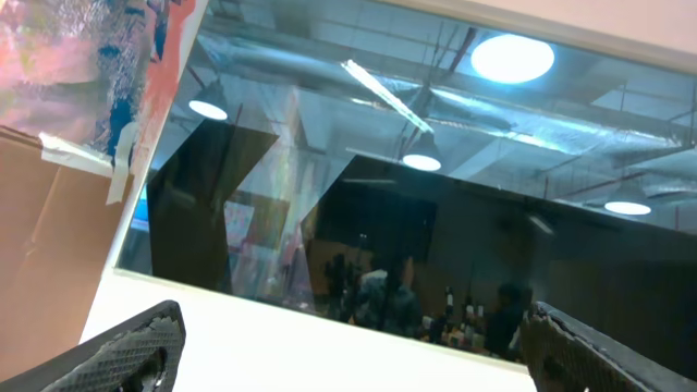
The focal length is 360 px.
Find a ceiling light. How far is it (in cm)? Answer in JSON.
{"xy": [512, 57], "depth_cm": 97.5}
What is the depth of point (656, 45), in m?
0.946
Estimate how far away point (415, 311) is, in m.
0.885
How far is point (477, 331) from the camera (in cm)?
88.4
